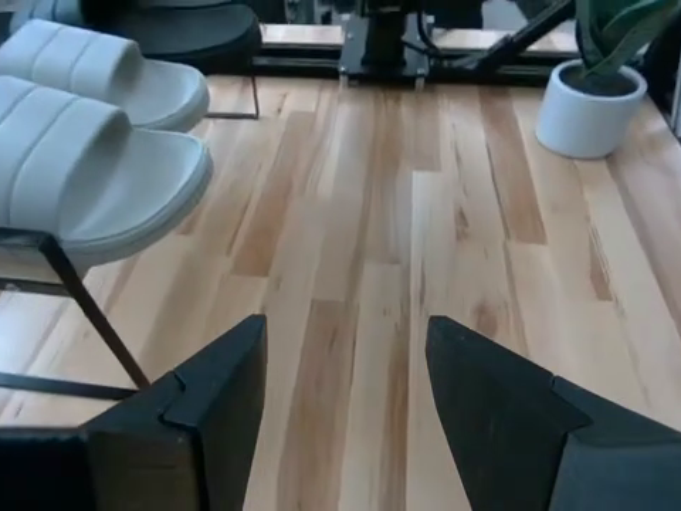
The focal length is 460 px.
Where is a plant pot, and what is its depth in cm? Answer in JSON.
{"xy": [583, 119], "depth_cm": 49.9}
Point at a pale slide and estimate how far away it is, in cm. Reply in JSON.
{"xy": [41, 163], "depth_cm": 23.4}
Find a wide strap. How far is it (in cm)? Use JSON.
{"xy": [13, 169], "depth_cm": 22.9}
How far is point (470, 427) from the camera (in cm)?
8.4
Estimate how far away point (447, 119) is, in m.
0.597
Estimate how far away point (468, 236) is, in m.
0.460
